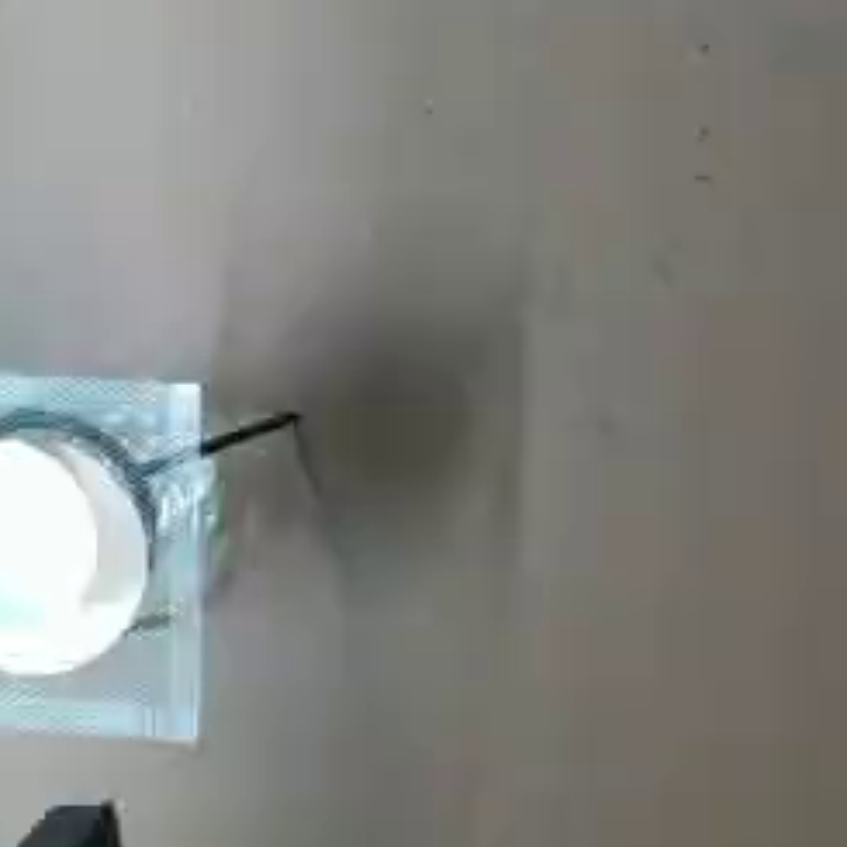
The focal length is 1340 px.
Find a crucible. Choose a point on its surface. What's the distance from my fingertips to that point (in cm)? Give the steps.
Where the fingertips would meet: at (529, 823), depth ≈ 15.6 cm
Crucible: at (22, 544), depth ≈ 45.2 cm
Ahead = object depth - fingertip depth = 45.2 - 15.6 = 29.6 cm
Right of the fingertips ≈ -18.8 cm
Down from the fingertips ≈ 1.0 cm
Total distance = √(ahead² + right² + down²) = √(29.6² + (-18.8)² + 1.0²) = 35.1 cm
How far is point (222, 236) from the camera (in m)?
0.587
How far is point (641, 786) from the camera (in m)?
0.599
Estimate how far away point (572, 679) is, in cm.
59.7
